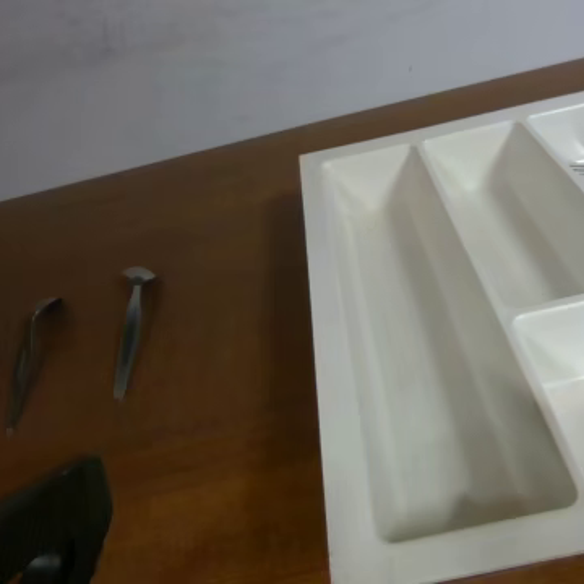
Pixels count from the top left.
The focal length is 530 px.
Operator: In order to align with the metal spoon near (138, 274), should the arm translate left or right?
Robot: left
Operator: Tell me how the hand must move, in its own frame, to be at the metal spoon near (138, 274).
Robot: 182 millimeters left, 102 millimeters down and 318 millimeters forward
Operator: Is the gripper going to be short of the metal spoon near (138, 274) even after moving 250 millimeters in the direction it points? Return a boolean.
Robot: true
